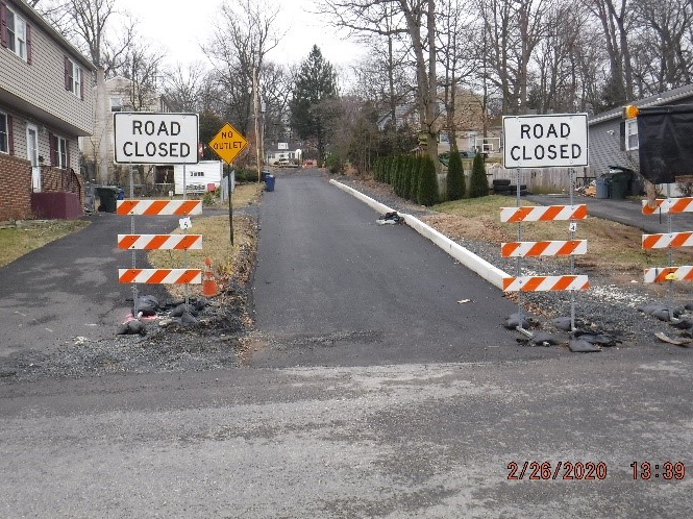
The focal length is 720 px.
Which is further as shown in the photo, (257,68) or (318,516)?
(257,68)

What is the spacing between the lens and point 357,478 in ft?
14.7

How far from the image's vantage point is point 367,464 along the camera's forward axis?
4.73 metres

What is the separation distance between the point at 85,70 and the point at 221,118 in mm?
38999

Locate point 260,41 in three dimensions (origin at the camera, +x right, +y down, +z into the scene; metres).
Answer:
(-7.69, -19.41, 63.51)

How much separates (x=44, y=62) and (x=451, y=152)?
1622 cm

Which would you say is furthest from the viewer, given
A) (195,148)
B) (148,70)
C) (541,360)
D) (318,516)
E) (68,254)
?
(148,70)

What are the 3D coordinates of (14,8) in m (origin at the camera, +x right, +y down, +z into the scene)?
(-9.51, -7.17, 20.34)

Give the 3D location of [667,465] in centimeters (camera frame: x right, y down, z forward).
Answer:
(204, 131, 461)

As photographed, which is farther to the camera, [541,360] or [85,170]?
[85,170]

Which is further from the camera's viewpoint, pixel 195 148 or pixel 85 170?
pixel 85 170

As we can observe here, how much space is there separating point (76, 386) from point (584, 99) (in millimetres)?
52710

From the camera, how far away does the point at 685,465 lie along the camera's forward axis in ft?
15.1

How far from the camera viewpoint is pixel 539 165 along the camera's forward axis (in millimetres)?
9205

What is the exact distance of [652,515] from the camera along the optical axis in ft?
13.0

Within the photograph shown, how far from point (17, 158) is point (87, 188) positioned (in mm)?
7825

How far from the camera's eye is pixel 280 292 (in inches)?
473

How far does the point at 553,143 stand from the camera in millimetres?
9219

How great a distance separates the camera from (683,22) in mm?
44985

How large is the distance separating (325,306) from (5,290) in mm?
5315

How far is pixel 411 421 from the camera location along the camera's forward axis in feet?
18.4

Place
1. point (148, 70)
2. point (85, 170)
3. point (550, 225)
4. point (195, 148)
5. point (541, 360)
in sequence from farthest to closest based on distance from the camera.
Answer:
point (148, 70)
point (85, 170)
point (550, 225)
point (195, 148)
point (541, 360)

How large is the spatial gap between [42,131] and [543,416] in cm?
2381
